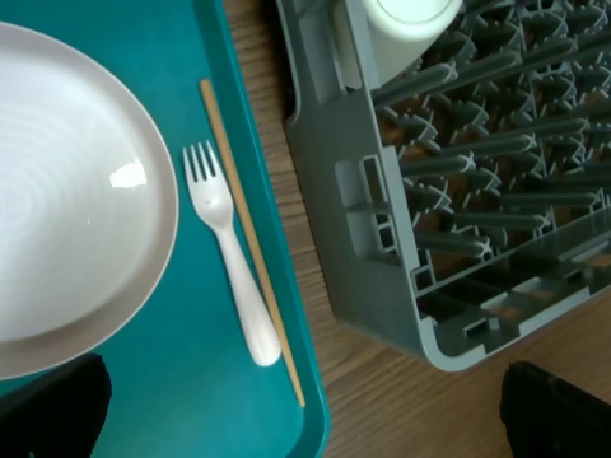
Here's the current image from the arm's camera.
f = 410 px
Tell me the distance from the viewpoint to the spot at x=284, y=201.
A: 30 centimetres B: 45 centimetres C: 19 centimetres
A: 30 centimetres

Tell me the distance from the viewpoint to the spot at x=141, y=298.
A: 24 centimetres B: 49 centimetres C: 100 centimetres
A: 24 centimetres

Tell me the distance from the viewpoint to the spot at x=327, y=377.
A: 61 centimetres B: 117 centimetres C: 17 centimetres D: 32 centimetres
D: 32 centimetres

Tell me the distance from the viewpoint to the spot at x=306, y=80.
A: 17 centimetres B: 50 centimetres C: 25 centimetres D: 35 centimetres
C: 25 centimetres

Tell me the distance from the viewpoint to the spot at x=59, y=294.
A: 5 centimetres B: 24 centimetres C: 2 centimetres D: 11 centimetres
B: 24 centimetres

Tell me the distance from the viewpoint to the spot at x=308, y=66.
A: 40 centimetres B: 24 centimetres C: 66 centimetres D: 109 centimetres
B: 24 centimetres

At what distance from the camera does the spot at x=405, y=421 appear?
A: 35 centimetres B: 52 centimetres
A: 35 centimetres

